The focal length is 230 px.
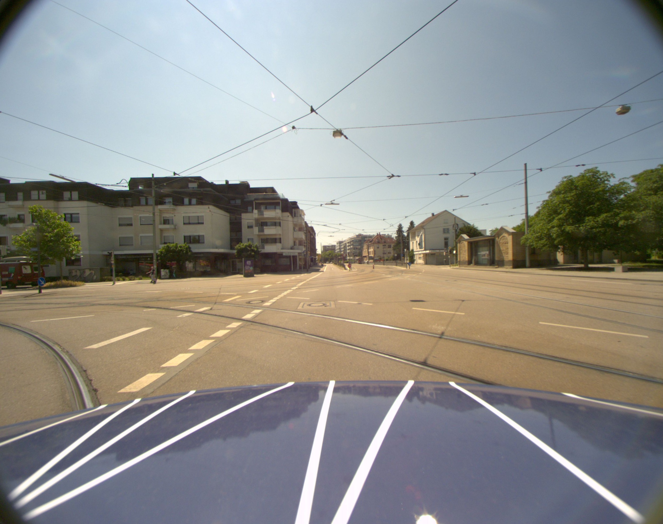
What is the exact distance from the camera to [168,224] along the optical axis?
32572mm

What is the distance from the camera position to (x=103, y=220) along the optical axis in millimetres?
31691

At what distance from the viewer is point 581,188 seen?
857 inches

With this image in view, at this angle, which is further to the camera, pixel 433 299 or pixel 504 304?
pixel 433 299

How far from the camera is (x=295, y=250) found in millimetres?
39864

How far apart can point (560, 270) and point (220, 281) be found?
35.9m

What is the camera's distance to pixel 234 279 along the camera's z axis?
25.9 m

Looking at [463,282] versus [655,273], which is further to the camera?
[655,273]

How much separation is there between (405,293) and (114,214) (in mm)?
41795

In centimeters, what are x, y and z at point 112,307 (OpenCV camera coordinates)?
(-942, 184, 998)

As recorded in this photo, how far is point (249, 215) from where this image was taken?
39.4 m

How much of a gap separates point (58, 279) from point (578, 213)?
55.2m

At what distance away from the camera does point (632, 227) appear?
18697mm

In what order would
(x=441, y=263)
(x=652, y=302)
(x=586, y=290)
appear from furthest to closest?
1. (x=441, y=263)
2. (x=586, y=290)
3. (x=652, y=302)

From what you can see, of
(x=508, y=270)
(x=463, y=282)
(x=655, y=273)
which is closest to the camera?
(x=463, y=282)

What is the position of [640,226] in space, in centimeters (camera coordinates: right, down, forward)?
(2413, -301, 1826)

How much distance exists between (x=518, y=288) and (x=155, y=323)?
1661cm

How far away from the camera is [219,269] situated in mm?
35316

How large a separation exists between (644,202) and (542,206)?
627 centimetres

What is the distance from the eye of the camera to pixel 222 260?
36.2 m

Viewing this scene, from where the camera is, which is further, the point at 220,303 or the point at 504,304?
the point at 220,303

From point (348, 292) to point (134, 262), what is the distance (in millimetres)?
40320

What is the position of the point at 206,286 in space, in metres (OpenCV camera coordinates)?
(-9.95, 1.72, 18.31)
